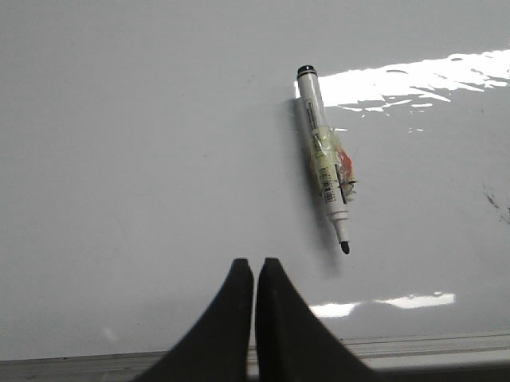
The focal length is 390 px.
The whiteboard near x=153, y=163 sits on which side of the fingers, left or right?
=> Left.
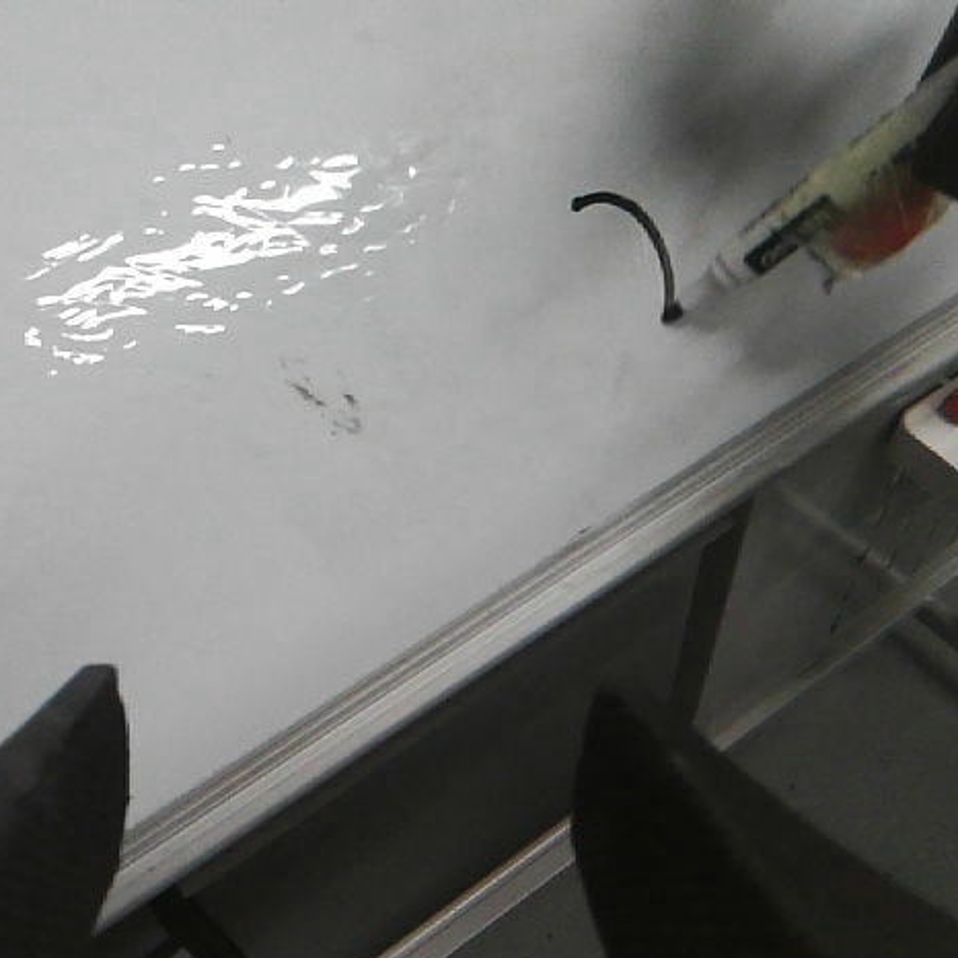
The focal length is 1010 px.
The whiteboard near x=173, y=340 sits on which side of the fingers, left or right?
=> Left.
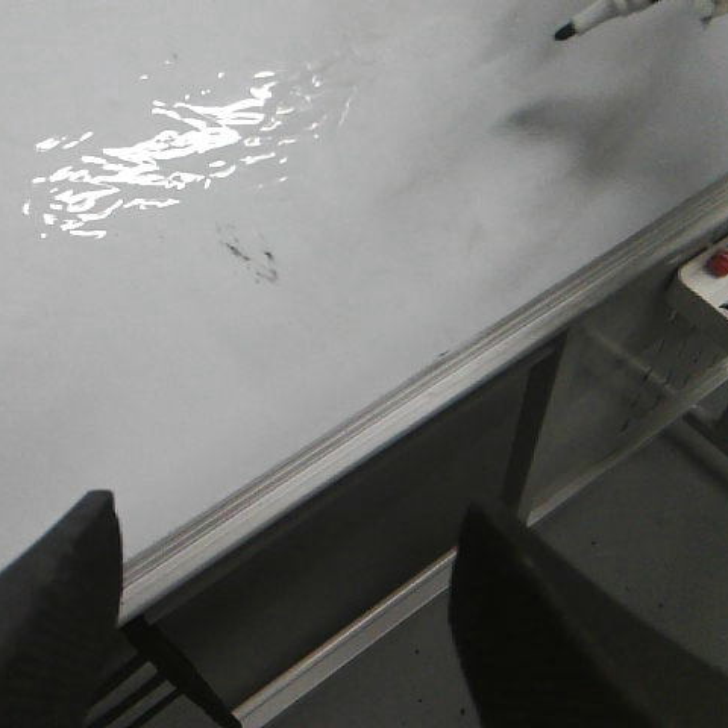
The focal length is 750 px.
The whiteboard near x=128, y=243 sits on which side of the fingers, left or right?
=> Left.
